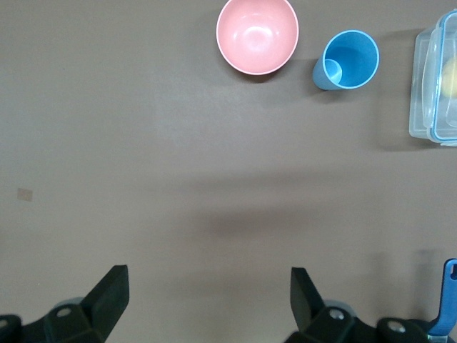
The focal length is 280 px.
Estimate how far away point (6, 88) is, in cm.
52.2
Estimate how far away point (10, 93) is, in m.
0.52
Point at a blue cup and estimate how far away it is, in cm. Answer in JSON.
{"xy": [348, 63], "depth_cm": 47.6}
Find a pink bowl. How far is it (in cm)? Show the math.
Location: (255, 30)
Edge pixels: (216, 37), (298, 37)
Apparent size = 298 - 216 = 82 px
Real size ~ 13.4 cm
Distance from the camera = focal length * real size / apparent size = 280 * 13.4 / 82 = 45.8 cm
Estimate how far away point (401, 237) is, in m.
0.55
